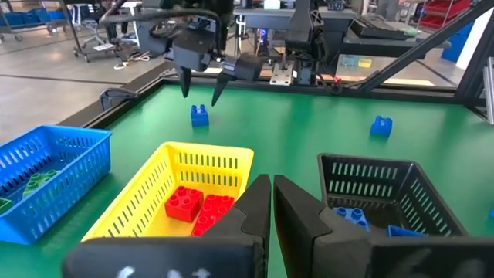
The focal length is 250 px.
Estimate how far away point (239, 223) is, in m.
0.063
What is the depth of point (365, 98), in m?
0.594
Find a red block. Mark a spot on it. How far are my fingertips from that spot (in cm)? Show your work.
Where the fingertips would meet: pixel (272, 185), depth ≈ 11.0 cm
Red block: pixel (184, 203), depth ≈ 27.8 cm
Forward = object depth - fingertip depth = 27.8 - 11.0 = 16.8 cm
Right of the fingertips ≈ -8.3 cm
Down from the fingertips ≈ 4.9 cm
Distance = √(forward² + right² + down²) = √(16.8² + (-8.3)² + 4.9²) = 19.4 cm
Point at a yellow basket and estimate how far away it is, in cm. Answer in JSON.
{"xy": [208, 168], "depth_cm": 31.2}
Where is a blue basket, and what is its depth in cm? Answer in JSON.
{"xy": [64, 149], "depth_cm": 36.0}
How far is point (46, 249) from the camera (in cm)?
25.0
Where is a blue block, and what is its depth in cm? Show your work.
Pixel: (199, 118)
Opposite edges: (198, 107), (200, 126)
Apparent size = √((200 - 198)² + (126 - 107)²) = 19 px
Actual size ≈ 3.8 cm
Depth = focal length × actual size / apparent size = 250 × 3.8 / 19 = 50.0 cm
